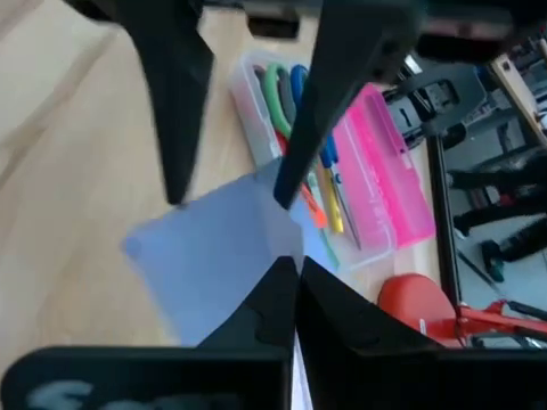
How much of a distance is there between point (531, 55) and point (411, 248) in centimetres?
401.5

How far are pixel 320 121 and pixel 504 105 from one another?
3.41 meters

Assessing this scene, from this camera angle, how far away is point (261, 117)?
1.017 feet

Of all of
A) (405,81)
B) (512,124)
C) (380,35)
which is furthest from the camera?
(512,124)

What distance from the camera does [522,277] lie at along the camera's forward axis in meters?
3.33

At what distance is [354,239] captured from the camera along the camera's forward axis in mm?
389

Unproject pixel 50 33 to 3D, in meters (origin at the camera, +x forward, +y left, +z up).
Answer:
(0.239, 0.150, 0.115)

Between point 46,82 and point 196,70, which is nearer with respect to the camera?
point 196,70

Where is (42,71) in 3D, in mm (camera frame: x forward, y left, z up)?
(226, 147, 85)

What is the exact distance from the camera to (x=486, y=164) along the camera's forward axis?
3.31 m

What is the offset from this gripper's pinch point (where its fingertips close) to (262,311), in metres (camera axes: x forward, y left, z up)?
(-0.039, 0.007, -0.001)

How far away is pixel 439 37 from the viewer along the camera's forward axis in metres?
0.14

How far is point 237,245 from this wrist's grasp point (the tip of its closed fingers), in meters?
0.03

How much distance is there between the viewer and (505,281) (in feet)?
10.09

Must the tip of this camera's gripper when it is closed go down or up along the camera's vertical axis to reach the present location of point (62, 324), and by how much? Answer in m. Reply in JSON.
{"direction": "down", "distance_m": 0.044}

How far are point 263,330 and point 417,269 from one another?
0.46 m

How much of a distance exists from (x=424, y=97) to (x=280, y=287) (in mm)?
605

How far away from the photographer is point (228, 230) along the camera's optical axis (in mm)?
138

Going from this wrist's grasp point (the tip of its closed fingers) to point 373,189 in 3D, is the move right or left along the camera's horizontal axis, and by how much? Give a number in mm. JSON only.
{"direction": "right", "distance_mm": 97}

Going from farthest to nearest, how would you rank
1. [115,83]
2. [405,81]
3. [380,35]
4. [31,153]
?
[405,81] → [115,83] → [31,153] → [380,35]

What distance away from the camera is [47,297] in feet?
0.61

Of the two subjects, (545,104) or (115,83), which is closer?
(115,83)

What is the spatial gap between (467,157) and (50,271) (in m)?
3.84

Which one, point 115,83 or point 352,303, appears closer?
point 352,303

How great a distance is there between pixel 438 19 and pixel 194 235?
0.372 ft

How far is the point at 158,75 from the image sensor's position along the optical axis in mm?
128

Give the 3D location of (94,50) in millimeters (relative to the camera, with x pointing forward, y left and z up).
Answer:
(257, 129, 111)
